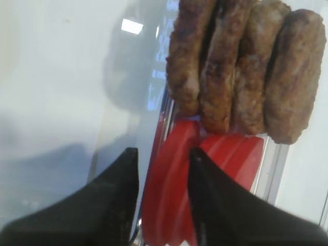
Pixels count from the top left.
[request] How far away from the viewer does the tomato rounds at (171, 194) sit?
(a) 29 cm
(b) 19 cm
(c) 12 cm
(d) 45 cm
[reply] c
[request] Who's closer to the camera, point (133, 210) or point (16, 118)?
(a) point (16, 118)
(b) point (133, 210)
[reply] b
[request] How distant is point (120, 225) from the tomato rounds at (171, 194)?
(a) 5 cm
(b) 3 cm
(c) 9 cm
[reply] a
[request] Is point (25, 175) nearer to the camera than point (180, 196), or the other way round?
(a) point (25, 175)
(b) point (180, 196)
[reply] b
